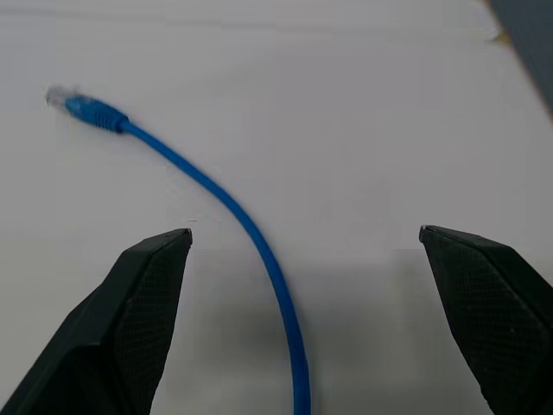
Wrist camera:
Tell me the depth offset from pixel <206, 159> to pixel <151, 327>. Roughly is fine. -3 in
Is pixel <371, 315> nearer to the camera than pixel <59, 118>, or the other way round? pixel <371, 315>
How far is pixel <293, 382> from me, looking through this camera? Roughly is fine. 4 in
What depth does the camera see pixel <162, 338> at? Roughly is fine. 3 in
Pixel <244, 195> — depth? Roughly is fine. 6 in
